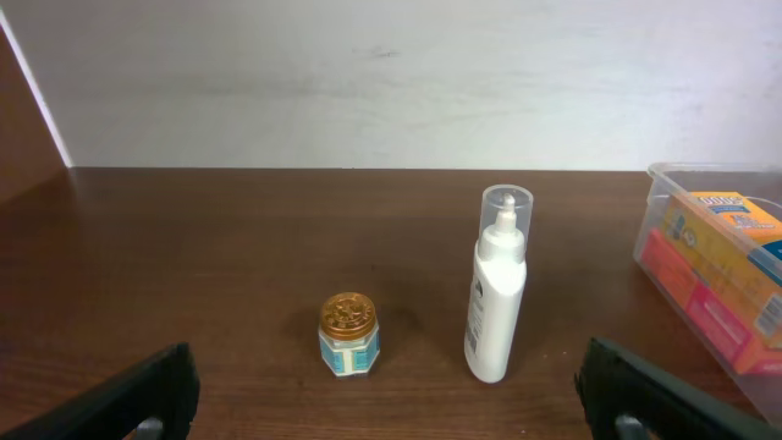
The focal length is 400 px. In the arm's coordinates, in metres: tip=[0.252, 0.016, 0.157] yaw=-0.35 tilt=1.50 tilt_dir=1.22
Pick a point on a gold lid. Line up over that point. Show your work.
Gold lid: pixel (348, 318)
Spot straight below the gripper: below the image
Offset right in the image ≈ -0.029 m
Offset up in the image ≈ 0.138 m
Image right, in the arm's axes = (cos(yaw), sin(yaw)) = (cos(-0.35), sin(-0.35)) = (0.939, -0.343)
Image up, in the arm's axes = (-sin(yaw), cos(yaw)) = (0.343, 0.939)
Move = offset right · image right + offset up · image up = -0.029 · (0.939, -0.343) + 0.138 · (0.343, 0.939) = (0.020, 0.140) m
New position = tip + move = (0.252, 0.016) + (0.020, 0.140) = (0.272, 0.156) m
Length of the move = √(0.020² + 0.140²) = 0.141 m
Lined up before moving (within 0.02 m)? 0.141 ≥ 0.02, so no
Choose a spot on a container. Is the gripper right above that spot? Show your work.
Container: pixel (706, 254)
Spot straight below the gripper: below the image
Offset right in the image ≈ 0.253 m
Offset up in the image ≈ 0.193 m
Image right, in the arm's axes = (cos(yaw), sin(yaw)) = (cos(-0.35), sin(-0.35)) = (0.939, -0.343)
Image up, in the arm's axes = (-sin(yaw), cos(yaw)) = (0.343, 0.939)
Move = offset right · image right + offset up · image up = 0.253 · (0.939, -0.343) + 0.193 · (0.343, 0.939) = (0.304, 0.094) m
New position = tip + move = (0.252, 0.016) + (0.304, 0.094) = (0.556, 0.110) m
Length of the move = √(0.304² + 0.094²) = 0.318 m
Lined up (within 0.02 m)? 0.318 ≥ 0.02, so no
